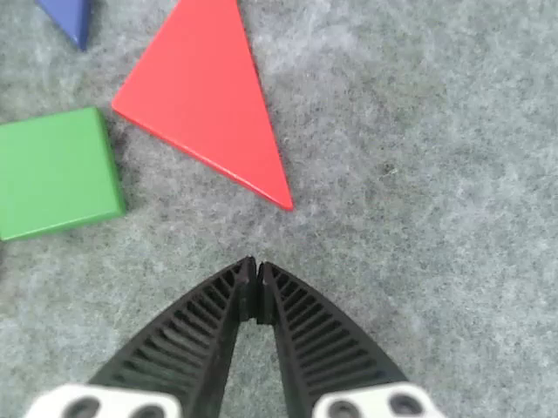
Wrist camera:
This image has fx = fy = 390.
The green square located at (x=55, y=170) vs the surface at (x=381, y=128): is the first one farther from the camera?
no
